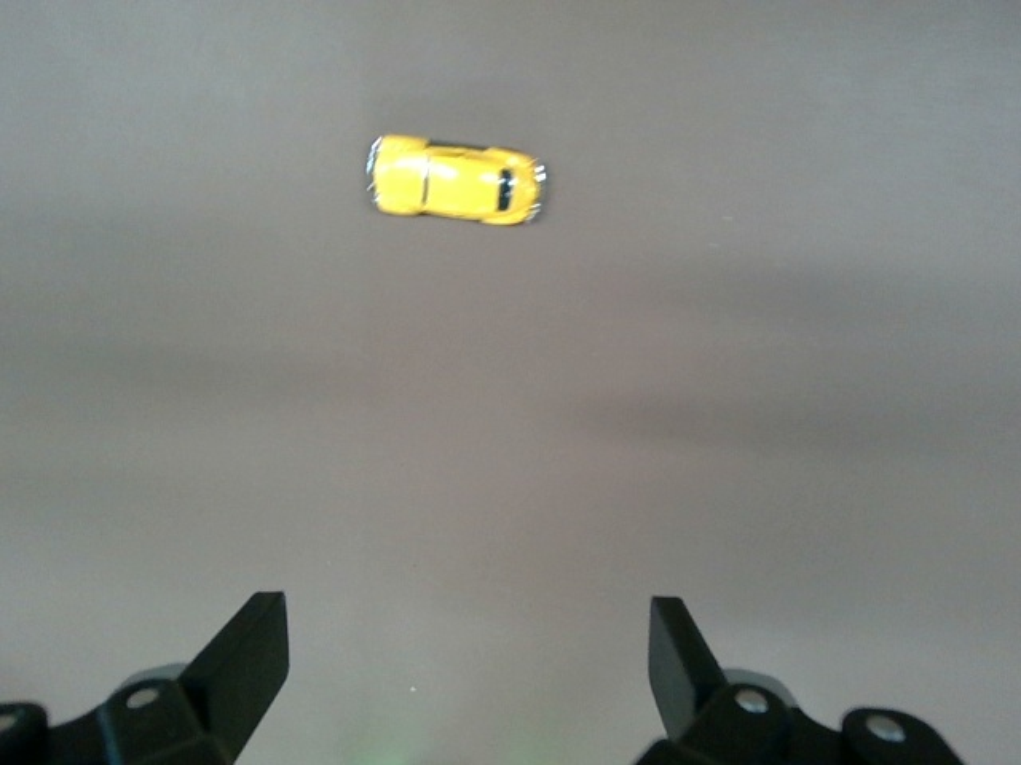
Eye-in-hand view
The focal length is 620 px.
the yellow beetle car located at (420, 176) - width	44 millimeters
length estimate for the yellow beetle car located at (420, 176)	112 millimeters
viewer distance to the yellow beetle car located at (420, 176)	380 millimeters
